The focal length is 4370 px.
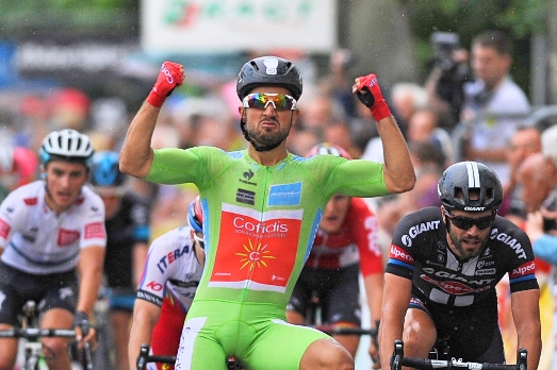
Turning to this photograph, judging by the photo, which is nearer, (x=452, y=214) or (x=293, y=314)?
(x=452, y=214)

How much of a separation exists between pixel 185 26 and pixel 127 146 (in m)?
44.2

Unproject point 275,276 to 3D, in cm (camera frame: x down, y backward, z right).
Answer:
(37, -1736, -1)

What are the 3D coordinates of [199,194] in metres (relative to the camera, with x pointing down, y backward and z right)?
(0.04, -17.61, -0.32)

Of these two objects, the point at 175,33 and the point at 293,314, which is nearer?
the point at 293,314

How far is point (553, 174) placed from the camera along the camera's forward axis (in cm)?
2834

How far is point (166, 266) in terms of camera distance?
68.2ft

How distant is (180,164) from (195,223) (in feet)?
10.5

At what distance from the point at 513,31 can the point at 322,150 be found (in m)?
28.6

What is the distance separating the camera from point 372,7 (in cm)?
5896

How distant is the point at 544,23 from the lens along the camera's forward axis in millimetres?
45656

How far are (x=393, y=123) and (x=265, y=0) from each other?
4271 cm

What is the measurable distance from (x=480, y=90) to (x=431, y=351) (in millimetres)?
17628

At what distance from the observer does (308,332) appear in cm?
1704

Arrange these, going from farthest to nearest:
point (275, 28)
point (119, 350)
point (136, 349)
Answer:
point (275, 28), point (119, 350), point (136, 349)

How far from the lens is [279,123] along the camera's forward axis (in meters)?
17.2

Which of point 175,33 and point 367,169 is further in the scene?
point 175,33

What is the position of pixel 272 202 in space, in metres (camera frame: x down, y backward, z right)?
(0.07, -17.34, -0.03)

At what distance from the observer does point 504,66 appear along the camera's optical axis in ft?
113

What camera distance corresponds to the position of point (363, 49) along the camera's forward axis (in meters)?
59.2

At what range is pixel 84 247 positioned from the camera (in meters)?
24.5

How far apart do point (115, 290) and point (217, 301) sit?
49.1ft

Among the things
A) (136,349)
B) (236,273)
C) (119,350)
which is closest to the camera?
(236,273)
